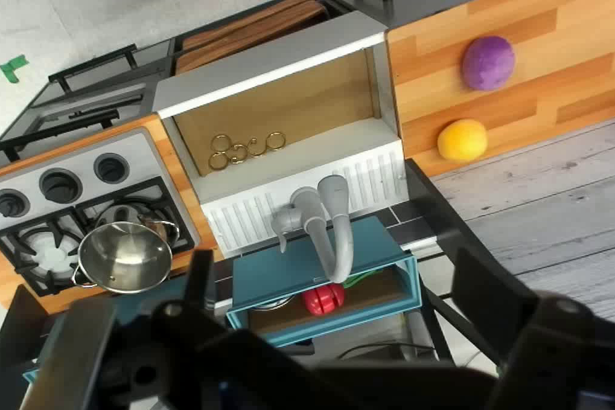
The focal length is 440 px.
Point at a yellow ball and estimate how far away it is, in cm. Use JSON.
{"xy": [462, 140], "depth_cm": 63.7}
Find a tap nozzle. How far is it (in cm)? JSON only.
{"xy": [318, 236], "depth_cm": 62.3}
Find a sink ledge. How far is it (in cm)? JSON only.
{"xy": [376, 179], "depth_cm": 69.4}
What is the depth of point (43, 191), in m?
0.627
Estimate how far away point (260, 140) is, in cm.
74.0
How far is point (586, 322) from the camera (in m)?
0.112
